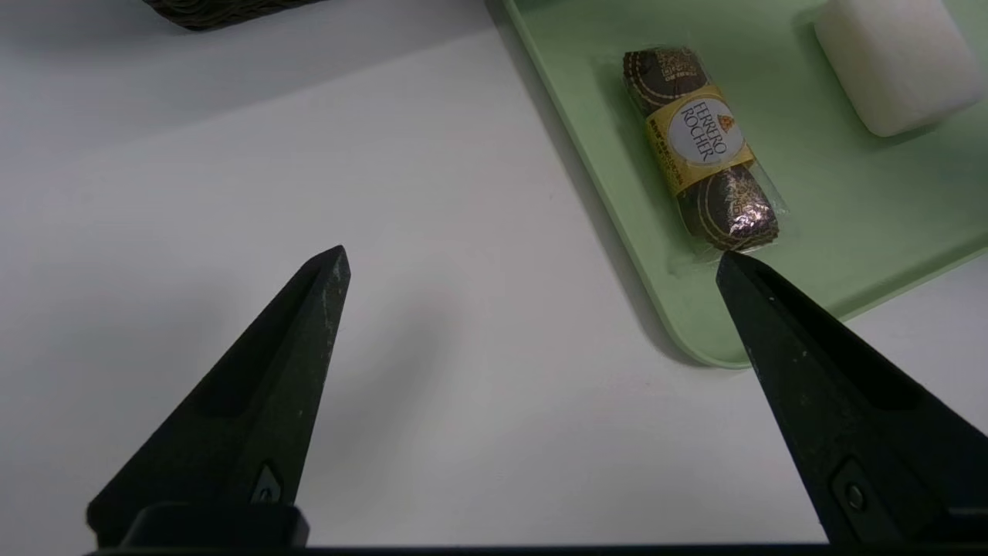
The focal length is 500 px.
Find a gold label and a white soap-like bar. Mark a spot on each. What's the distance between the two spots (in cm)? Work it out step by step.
Gold label: at (698, 141), depth ~ 24.0 cm
White soap-like bar: at (900, 56), depth ~ 26.9 cm
Difference across the image ~ 13.5 cm
Depth difference = 26.9 - 24.0 = 2.9 cm
Straight-line distance = sqrt(difference across the image**2 + depth difference**2) = sqrt(13.5**2 + 2.9**2) = 13.8 cm
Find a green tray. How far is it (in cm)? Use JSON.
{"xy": [886, 195], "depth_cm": 28.0}
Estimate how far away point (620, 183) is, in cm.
26.4
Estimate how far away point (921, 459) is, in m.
0.067
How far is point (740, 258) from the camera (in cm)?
11.5
